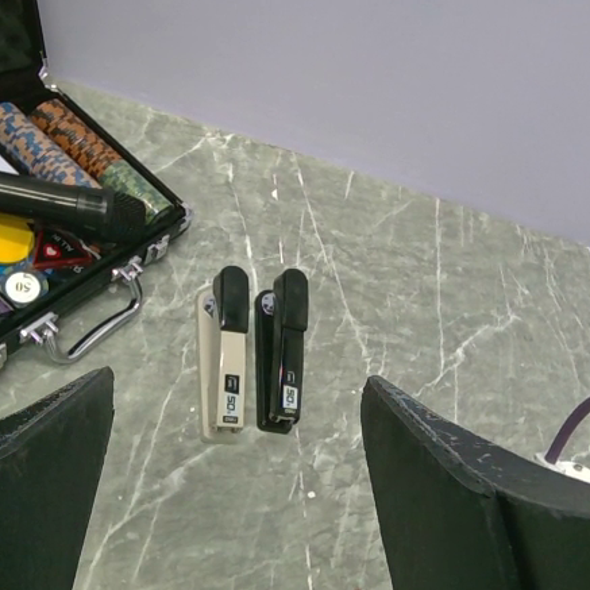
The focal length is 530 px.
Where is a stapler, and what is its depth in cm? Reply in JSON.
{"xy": [281, 307], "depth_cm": 49.3}
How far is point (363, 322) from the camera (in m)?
0.59
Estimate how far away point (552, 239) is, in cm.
86.9
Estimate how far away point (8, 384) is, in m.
0.41
